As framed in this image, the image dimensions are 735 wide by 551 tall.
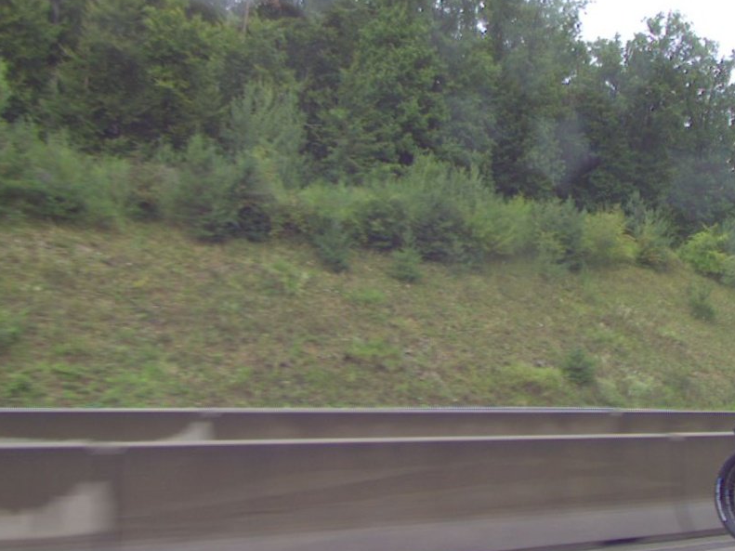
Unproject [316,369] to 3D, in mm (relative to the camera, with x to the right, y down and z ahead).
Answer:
(-1973, 3425, 34522)

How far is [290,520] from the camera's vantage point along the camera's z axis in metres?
6.95

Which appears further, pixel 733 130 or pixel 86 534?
pixel 86 534

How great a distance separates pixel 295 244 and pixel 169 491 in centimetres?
3667

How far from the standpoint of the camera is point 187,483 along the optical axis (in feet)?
21.6

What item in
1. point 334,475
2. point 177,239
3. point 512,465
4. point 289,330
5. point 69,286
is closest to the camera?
point 512,465

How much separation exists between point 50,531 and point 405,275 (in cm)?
3906

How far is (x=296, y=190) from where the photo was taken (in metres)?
54.4

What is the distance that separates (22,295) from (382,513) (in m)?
26.9

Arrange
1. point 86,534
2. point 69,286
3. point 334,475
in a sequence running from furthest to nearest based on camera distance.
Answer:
point 69,286 → point 334,475 → point 86,534

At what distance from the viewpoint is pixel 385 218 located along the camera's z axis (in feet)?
154

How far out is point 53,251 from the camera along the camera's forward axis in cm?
3434

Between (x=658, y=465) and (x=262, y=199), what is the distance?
38680mm

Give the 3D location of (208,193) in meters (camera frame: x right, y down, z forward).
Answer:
(-6.99, -3.41, 40.31)

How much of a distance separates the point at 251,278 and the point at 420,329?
783 cm

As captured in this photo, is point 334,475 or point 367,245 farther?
point 367,245

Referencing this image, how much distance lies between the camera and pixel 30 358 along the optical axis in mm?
28844

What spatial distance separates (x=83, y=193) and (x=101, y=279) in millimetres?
5911

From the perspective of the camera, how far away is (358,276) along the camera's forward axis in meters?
42.3

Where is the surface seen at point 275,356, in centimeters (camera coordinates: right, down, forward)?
(-346, 288, 3385)

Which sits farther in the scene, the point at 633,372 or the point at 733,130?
the point at 633,372

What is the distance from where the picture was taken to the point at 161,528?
638 cm

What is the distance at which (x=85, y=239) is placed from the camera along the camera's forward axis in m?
36.6
